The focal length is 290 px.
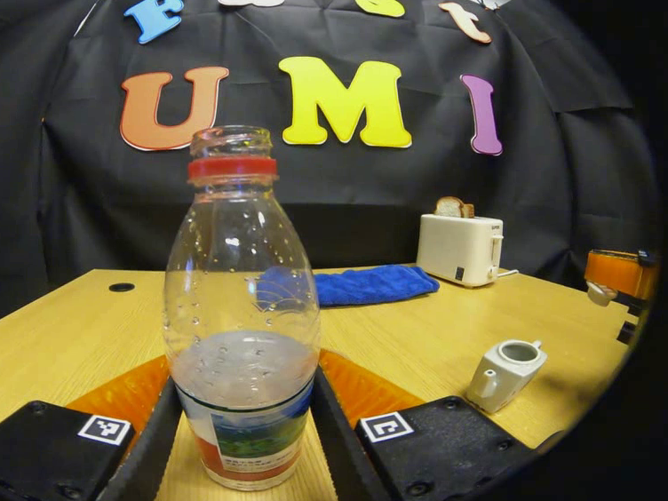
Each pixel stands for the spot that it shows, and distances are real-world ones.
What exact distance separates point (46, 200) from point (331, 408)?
0.798 metres

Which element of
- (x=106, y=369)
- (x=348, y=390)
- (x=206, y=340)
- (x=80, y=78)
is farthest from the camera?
(x=80, y=78)

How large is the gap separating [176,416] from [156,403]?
16 mm

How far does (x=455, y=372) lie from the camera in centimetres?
26.0

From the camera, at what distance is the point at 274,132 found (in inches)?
23.04

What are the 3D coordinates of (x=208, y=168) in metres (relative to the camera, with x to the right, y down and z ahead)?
(-0.039, -0.030, 0.080)

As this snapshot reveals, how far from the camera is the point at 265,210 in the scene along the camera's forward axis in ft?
0.299

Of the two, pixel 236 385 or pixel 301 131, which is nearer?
pixel 236 385

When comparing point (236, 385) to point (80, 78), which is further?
point (80, 78)

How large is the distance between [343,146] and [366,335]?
0.482 meters

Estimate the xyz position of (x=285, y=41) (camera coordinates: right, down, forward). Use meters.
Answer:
(-0.076, -0.644, 0.563)

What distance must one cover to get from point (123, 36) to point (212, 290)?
1.003m

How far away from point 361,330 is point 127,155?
64.7 centimetres

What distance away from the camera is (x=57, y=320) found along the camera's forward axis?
229mm

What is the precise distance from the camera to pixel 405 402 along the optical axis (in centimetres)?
9.5

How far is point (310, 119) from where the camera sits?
0.597 m

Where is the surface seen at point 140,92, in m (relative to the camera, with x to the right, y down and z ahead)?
(-0.459, -0.468, 0.484)

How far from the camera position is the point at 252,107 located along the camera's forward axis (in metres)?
0.568

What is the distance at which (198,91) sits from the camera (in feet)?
1.741

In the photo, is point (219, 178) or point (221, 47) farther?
point (221, 47)

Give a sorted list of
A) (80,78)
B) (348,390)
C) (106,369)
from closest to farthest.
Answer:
(348,390), (106,369), (80,78)

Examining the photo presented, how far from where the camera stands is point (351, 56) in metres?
0.602

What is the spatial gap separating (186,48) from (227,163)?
0.817m
